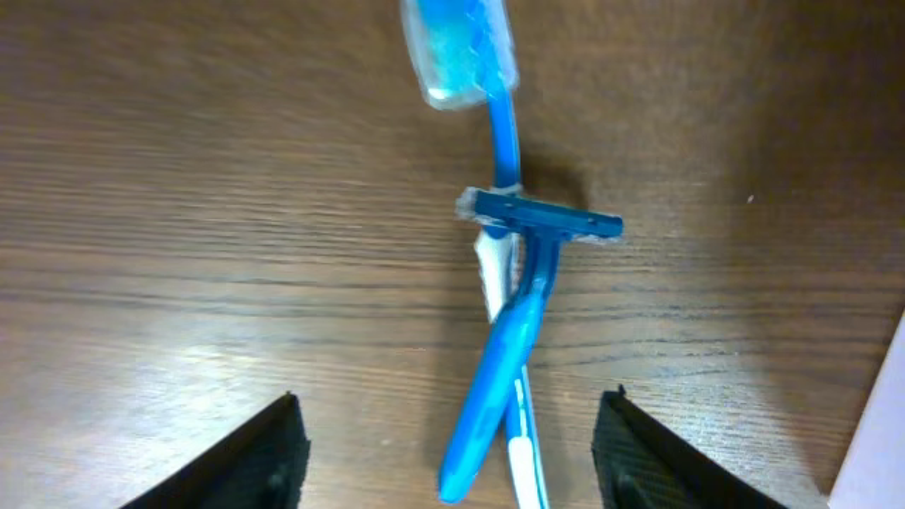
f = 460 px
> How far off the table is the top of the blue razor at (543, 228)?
2.3 cm.
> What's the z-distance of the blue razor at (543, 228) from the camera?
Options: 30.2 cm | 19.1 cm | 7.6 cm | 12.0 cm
12.0 cm
